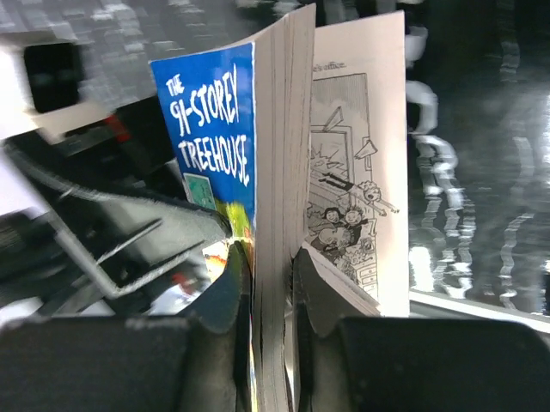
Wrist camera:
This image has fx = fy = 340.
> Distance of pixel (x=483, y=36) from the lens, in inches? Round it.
about 7 inches
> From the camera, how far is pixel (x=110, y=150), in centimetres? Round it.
about 23 centimetres
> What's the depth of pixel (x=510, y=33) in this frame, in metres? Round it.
about 0.17 metres
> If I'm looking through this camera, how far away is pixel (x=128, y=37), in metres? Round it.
about 0.36 metres
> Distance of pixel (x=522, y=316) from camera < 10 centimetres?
no
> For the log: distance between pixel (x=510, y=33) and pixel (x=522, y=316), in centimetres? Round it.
about 20 centimetres
